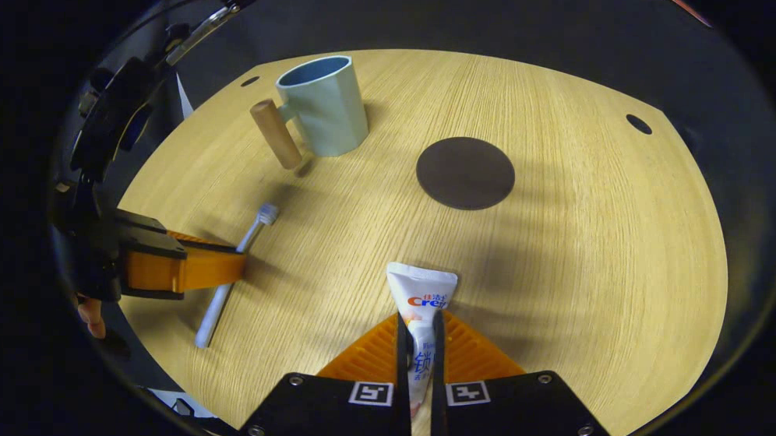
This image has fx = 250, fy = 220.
Suppose the image is a map with north at the top. Is the pale blue cup north of the white toothpaste tube?

yes

Would shifting the wooden handle to the right, in the camera's view, reduce its clearance from the white toothpaste tube?

yes

Seen from the camera, does reaching the white toothpaste tube from its right put the hand between the wooden handle and the white toothpaste tube?

no

